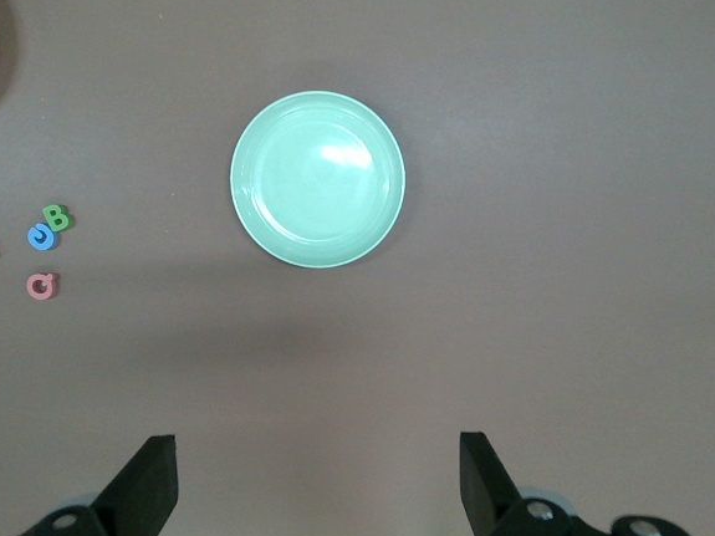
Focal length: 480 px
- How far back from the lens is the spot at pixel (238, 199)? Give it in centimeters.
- ~54.8 centimeters
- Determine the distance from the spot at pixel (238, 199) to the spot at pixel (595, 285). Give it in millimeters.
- ~440 millimeters
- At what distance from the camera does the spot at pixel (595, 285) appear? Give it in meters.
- ~0.590 meters
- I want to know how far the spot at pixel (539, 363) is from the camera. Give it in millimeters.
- ~607 millimeters
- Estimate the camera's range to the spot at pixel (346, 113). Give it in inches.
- ~21.6 inches
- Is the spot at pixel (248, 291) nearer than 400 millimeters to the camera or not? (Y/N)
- N
